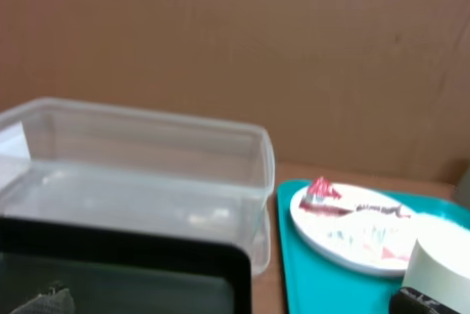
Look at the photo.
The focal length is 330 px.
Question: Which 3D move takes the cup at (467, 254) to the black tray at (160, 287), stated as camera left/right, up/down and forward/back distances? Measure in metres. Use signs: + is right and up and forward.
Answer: -0.286, -0.035, +0.016

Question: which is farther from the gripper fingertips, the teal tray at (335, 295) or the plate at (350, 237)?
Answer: plate

